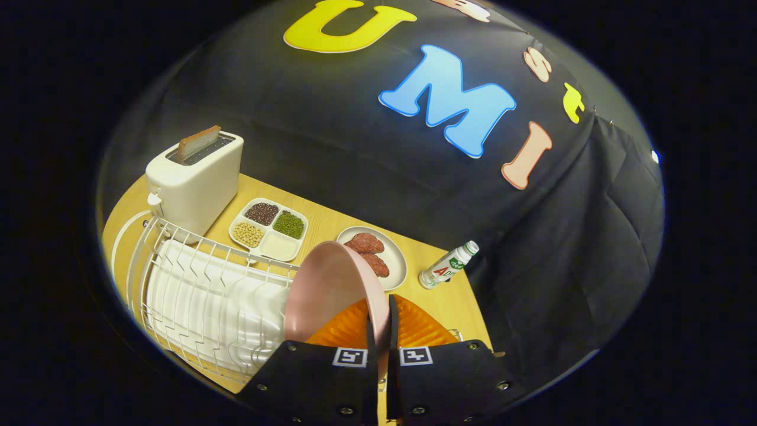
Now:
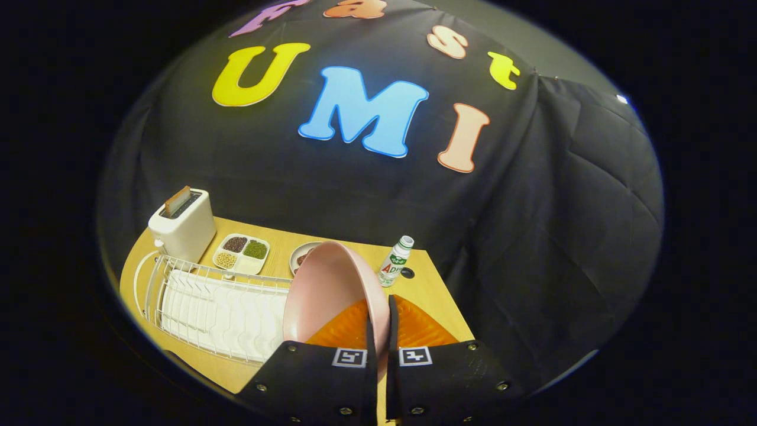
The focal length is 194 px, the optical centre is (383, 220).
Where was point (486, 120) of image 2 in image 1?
[549, 145]
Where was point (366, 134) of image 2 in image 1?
[451, 123]
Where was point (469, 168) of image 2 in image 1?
[523, 185]
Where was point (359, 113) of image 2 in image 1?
[450, 101]
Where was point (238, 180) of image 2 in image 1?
[282, 136]
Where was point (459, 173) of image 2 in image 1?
[513, 188]
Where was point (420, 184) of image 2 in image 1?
[479, 189]
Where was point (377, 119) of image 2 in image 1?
[465, 113]
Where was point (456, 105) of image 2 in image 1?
[531, 123]
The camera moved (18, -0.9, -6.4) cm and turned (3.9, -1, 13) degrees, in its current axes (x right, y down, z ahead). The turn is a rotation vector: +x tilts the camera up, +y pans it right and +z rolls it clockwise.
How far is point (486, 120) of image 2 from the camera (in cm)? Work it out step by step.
Match in image 1: (549, 145)
Lens distortion: too large to triangulate
Depth by eye ≈ 57.9 cm
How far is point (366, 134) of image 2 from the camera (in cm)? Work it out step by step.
Match in image 1: (451, 123)
Lens distortion: too large to triangulate
Depth by eye ≈ 54.7 cm
